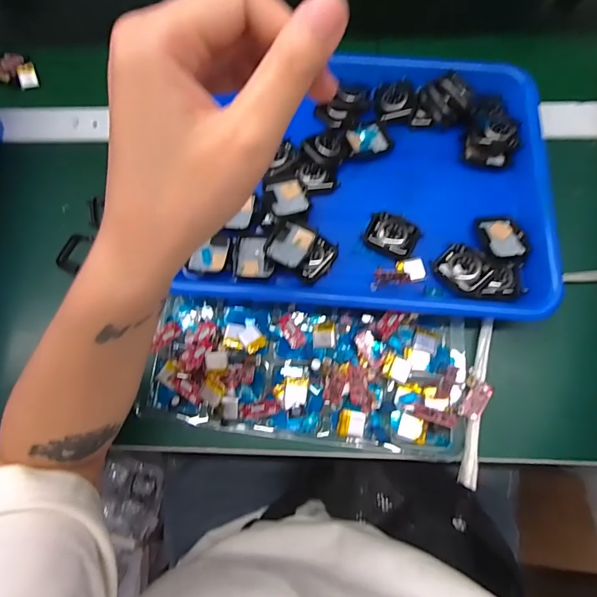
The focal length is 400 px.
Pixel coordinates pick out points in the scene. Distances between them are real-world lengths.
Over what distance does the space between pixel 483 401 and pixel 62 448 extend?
0.296 meters

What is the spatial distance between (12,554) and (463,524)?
36.9 centimetres

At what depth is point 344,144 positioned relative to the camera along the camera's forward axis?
357mm

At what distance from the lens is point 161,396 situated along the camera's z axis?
33.3cm

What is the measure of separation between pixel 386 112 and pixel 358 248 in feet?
0.450

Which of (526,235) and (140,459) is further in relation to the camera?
(140,459)

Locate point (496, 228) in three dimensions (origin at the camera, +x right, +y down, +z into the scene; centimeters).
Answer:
(16.9, -6.1, 35.2)

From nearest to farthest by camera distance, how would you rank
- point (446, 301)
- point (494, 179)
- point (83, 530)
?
1. point (83, 530)
2. point (446, 301)
3. point (494, 179)

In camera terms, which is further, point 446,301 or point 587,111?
point 587,111

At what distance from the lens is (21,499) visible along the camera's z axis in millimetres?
225

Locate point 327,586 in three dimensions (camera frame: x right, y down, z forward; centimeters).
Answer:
(1.9, 19.4, 28.7)

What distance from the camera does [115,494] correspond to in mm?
785

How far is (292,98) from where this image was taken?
129 mm

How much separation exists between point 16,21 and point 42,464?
1486 mm

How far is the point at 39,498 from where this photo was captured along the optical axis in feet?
0.743

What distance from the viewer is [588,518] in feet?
2.297

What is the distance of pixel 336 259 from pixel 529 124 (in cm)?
21.2

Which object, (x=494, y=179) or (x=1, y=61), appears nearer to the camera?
(x=494, y=179)

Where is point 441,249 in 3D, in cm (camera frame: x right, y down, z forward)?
(12.0, -4.3, 34.5)

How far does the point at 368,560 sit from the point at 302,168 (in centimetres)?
32.3

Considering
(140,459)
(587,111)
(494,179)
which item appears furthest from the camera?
(140,459)

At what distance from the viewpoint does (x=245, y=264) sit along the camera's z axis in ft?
1.106

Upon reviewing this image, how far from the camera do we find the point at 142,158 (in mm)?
120
